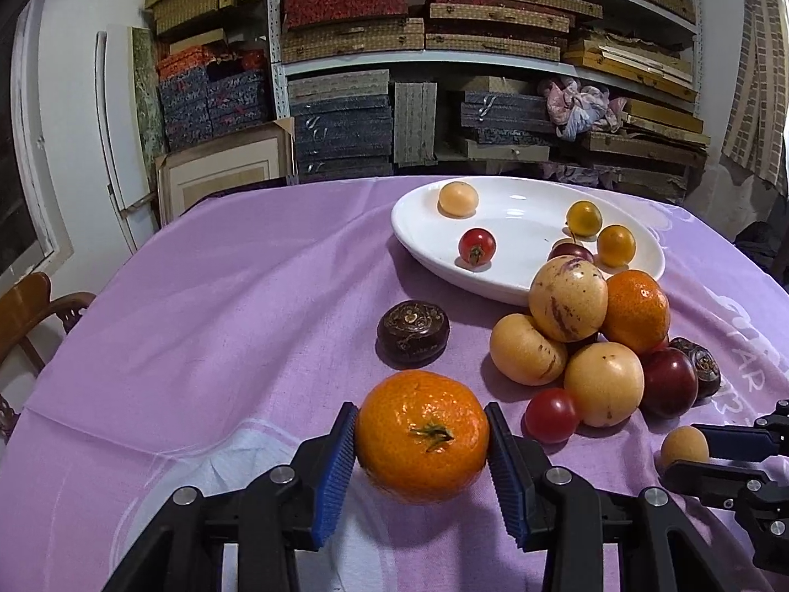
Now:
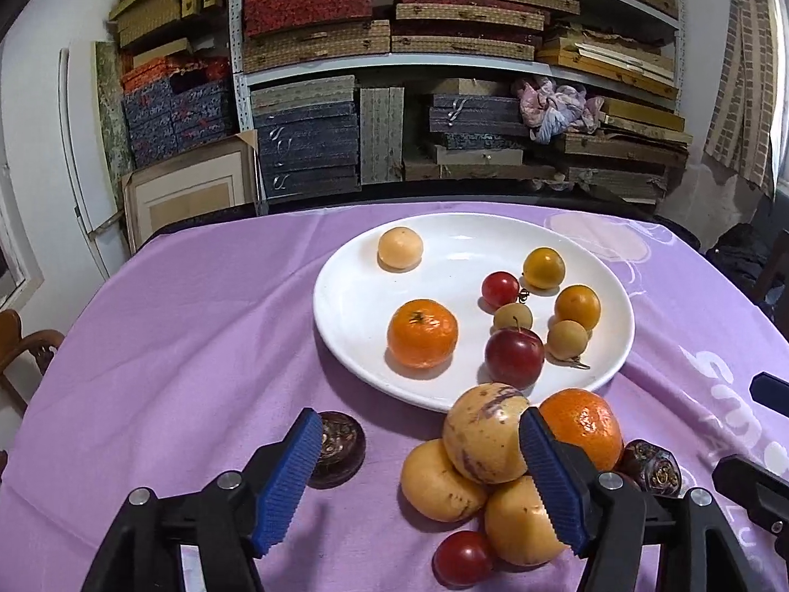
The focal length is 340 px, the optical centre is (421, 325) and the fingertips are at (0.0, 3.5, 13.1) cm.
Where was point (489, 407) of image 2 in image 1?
[570, 263]
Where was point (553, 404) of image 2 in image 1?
[615, 277]
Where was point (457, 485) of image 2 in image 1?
[544, 340]
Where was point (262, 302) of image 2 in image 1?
[328, 237]
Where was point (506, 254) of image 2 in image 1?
[549, 211]
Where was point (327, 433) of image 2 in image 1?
[418, 313]
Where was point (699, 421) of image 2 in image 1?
[728, 336]
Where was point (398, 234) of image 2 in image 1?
[458, 186]
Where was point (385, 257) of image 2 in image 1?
[445, 205]
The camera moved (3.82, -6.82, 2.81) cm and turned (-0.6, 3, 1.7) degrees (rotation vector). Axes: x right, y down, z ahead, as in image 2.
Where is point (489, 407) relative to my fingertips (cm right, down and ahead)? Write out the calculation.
Match in image 1: (570, 263)
Lens distortion: small
Without the rotation = (570, 263) rotated by (0.6, -3, -1.7) degrees = (548, 257)
Parallax in y = 257 - 407 = -150 px
Pixels from centre = 257 - 325 = -68 px
Depth = (focal length * move down - pixels from centre * move ahead) / parallax = (340 * (-6.82) - (-68) * 2.81) / (-150) = (-2318.8 - (-191.08)) / (-150) = -2127.72 / (-150) = 14.2 cm
Right of the camera ~ 2.9 cm
Down from the camera ~ 3.6 cm
From the fingertips = (right, down, depth) - fingertips = (2.9, 3.6, 14.2) - (0.0, 3.5, 13.1) = (2.9, 0.1, 1.1) cm
Between the fingers? maybe
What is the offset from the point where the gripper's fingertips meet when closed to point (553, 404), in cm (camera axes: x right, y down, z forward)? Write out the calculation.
Match in image 1: (615, 277)
Lens distortion: too large to triangulate
Estimated depth ~ 14.4 cm
Right of the camera ~ 6.0 cm
Down from the camera ~ 3.6 cm
From the fingertips = (right, down, depth) - fingertips = (6.0, 3.6, 14.4) - (0.0, 3.5, 13.1) = (6.0, 0.1, 1.3) cm
Between the fingers? no
